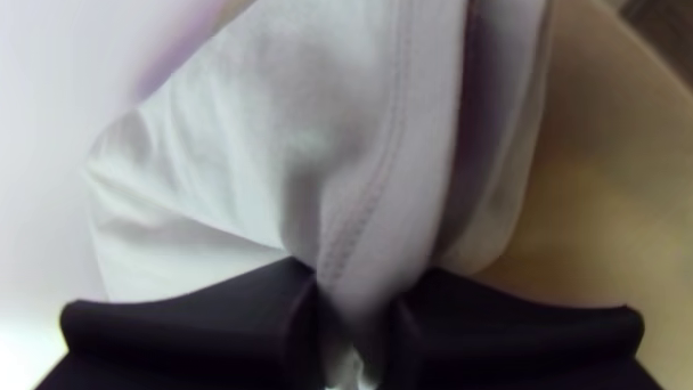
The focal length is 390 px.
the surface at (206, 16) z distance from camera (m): 0.24
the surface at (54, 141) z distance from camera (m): 0.25
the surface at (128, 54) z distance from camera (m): 0.23
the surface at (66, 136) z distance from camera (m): 0.25
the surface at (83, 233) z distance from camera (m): 0.35
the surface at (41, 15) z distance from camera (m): 0.17
